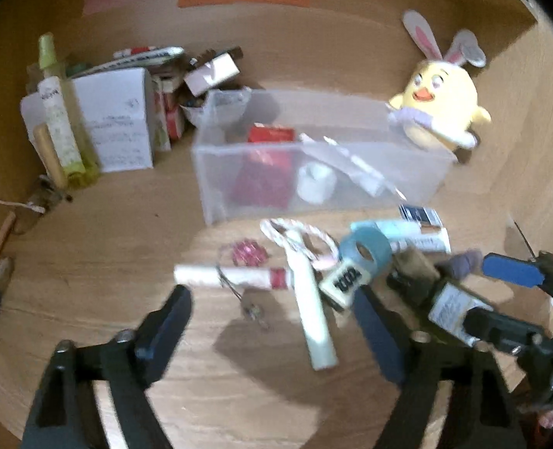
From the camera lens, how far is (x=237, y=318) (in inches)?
5.93

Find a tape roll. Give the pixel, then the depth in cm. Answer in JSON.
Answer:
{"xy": [317, 182], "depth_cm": 19.8}

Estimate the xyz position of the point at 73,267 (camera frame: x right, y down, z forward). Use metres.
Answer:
(-0.190, 0.041, 0.160)

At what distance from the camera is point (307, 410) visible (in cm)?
10.9

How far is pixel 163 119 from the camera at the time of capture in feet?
0.894

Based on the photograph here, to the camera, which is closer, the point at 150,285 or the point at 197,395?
the point at 197,395

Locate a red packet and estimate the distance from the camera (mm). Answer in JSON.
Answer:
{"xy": [268, 160], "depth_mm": 171}

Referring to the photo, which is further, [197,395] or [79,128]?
[79,128]

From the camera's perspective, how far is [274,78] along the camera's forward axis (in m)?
0.355

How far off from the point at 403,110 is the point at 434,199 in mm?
167

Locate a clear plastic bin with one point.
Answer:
[311, 156]

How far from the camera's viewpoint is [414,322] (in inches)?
5.90

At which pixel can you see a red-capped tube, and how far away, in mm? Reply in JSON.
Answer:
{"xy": [229, 276], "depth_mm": 158}

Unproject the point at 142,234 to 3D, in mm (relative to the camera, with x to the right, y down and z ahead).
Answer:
(-124, 9, 196)

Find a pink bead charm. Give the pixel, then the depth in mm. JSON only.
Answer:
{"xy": [249, 250], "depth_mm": 187}

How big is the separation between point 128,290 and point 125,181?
0.525ft

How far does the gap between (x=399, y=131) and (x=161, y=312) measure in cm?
34.0

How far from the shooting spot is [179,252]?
0.186 metres

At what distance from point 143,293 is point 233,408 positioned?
106mm

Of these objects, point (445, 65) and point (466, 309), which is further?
point (445, 65)

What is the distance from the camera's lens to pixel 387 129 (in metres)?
0.312

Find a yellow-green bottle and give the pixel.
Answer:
(60, 117)

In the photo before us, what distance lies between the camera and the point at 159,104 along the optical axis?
0.839 ft
